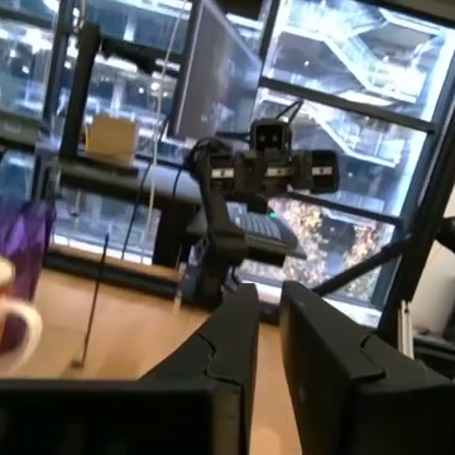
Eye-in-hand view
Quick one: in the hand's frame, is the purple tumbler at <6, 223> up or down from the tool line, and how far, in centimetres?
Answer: down by 7.5
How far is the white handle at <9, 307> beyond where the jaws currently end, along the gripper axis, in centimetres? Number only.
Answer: 19.6
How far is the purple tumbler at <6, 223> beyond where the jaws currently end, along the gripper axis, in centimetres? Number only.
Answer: 28.8
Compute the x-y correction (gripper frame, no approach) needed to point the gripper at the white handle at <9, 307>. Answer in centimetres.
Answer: left by 19.3, down by 11.8
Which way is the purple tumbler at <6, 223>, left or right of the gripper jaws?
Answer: left
